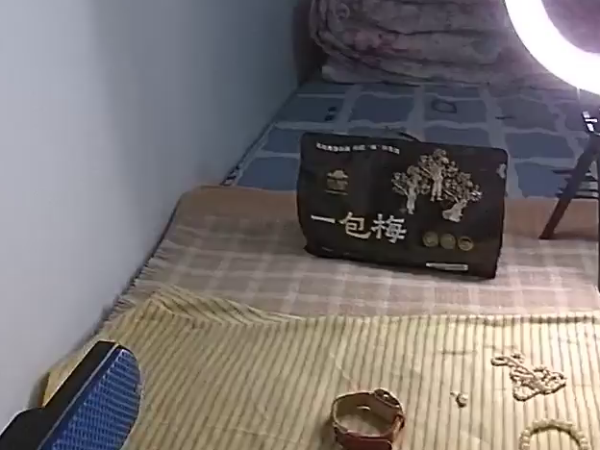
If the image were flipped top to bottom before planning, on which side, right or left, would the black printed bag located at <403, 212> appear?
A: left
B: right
B: right
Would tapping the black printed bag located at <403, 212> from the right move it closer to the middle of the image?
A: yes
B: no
A: yes
